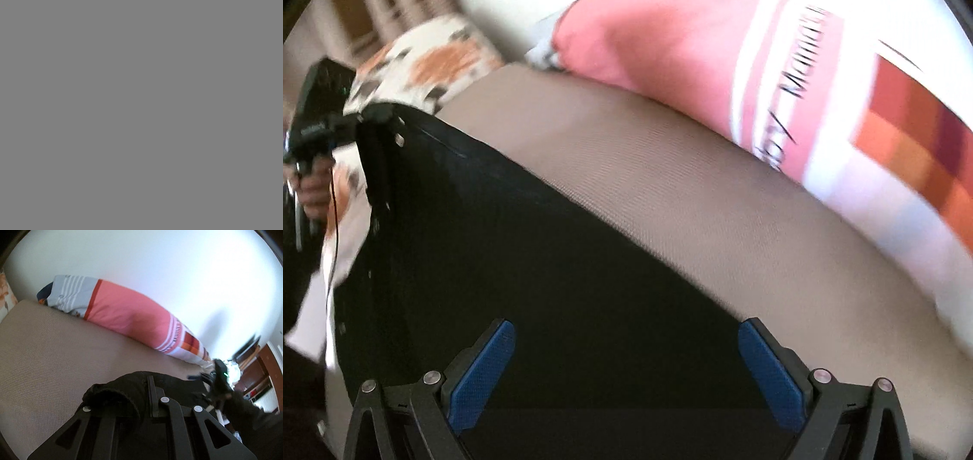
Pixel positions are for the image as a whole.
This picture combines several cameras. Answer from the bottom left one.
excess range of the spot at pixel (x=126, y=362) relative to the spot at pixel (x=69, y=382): 13.6 cm.
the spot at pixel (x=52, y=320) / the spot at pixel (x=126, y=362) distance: 24.5 cm.
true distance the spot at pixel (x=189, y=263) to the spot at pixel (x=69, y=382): 50.8 cm.
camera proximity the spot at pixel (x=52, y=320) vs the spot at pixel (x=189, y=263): The spot at pixel (x=52, y=320).
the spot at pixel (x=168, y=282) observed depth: 33.0 cm.
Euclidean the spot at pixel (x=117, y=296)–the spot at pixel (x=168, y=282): 19.4 cm.
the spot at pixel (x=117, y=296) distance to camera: 28.4 cm.
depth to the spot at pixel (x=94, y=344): 27.1 cm.
